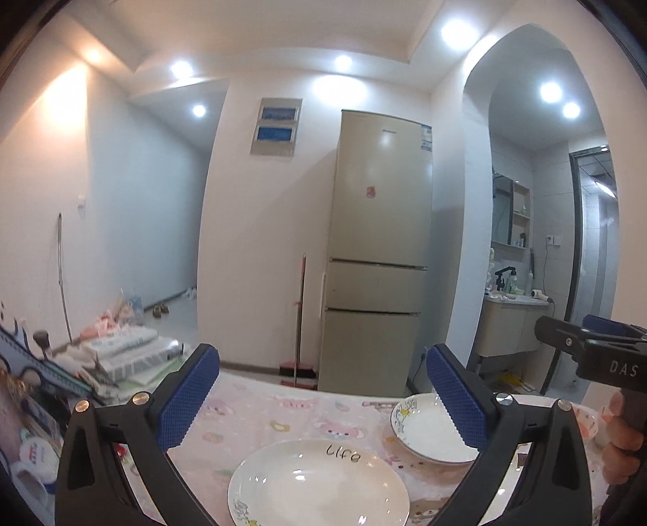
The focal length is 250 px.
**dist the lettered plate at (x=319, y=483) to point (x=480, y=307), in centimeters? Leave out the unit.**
149.6

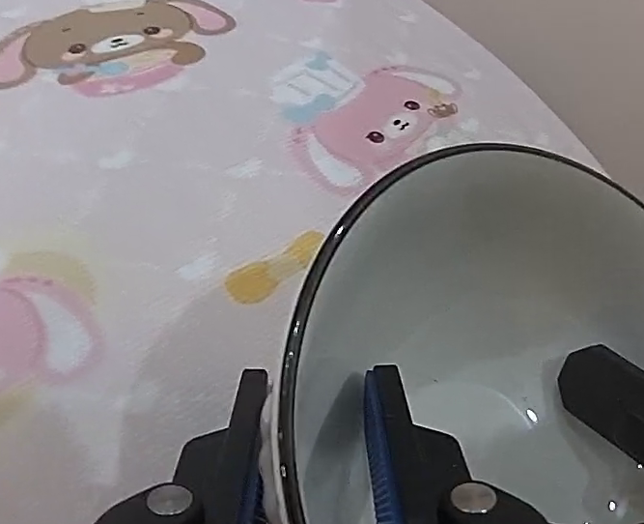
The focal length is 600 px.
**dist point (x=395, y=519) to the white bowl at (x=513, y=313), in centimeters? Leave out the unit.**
7.4

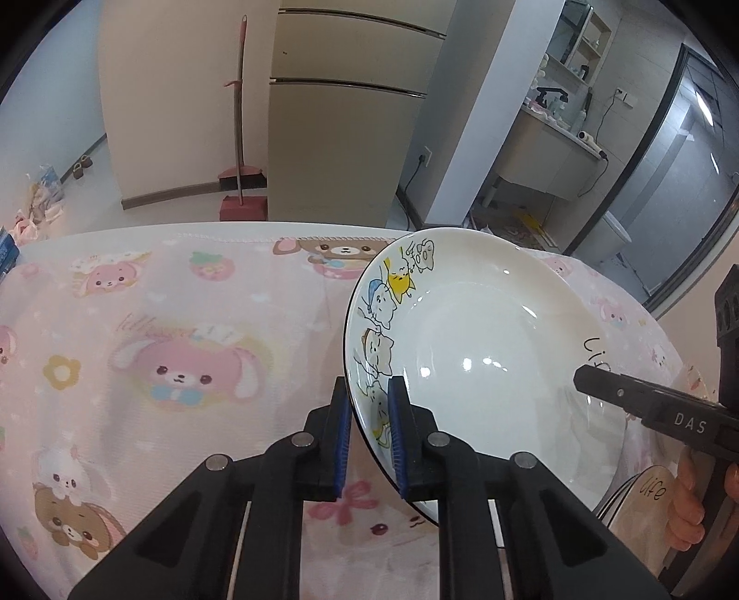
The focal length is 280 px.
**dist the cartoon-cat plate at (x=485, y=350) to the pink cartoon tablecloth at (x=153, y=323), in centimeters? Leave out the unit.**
20.5

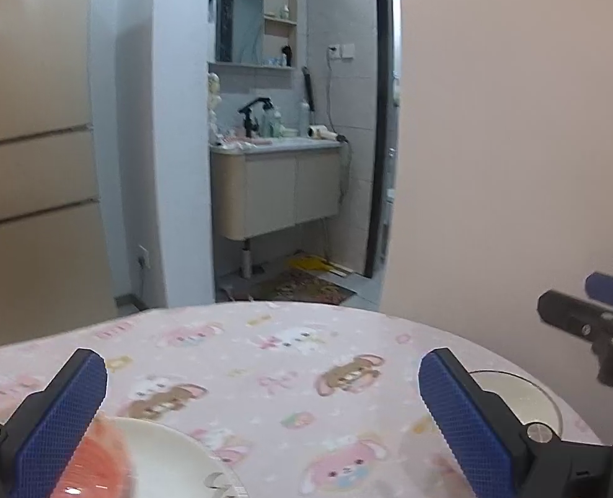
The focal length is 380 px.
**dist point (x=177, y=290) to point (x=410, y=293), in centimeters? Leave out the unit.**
115.1

